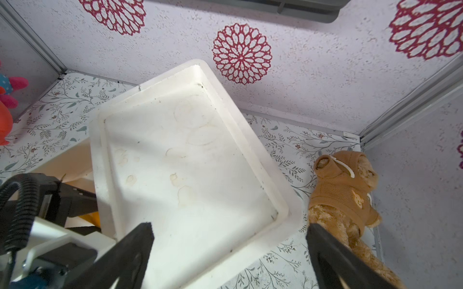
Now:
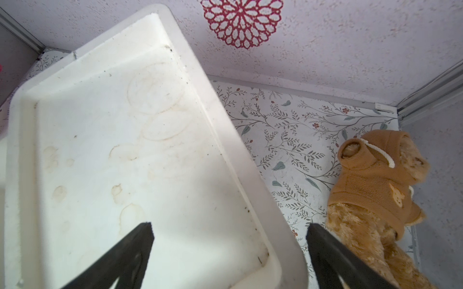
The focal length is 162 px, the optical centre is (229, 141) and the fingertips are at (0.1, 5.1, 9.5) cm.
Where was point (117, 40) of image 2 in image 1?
[170, 79]
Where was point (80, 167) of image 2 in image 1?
[145, 163]
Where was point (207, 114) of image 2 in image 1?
[238, 128]
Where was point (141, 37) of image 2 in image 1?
[184, 78]
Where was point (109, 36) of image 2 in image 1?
[165, 77]
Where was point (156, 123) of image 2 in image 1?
[197, 134]
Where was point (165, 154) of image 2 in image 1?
[205, 154]
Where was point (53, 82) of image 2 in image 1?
[121, 105]
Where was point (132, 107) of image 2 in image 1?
[178, 123]
